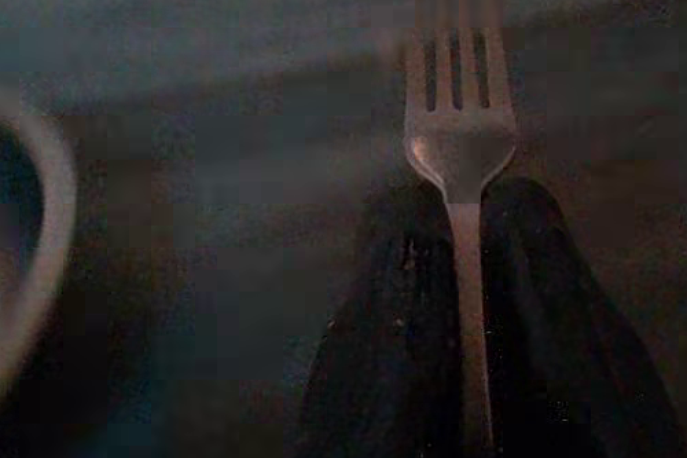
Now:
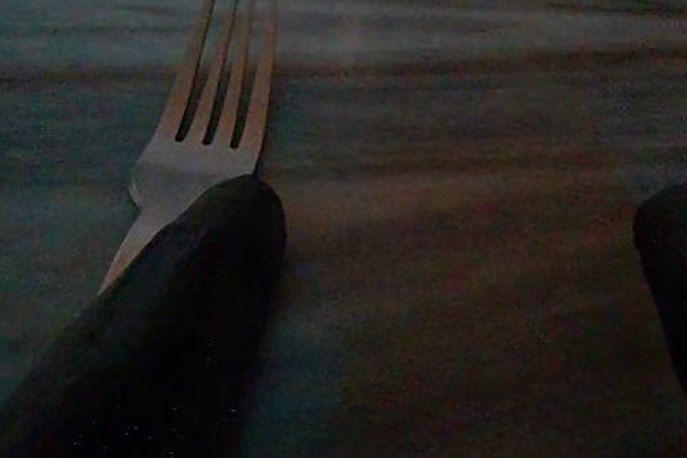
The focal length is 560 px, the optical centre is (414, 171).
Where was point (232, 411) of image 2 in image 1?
on the gripper
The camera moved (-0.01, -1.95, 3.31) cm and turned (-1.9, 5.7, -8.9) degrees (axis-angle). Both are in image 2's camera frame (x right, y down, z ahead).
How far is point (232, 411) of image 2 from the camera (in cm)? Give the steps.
Same point in image 1: it moves with the camera, so can't triangulate
Estimated depth ≈ 8.0 cm
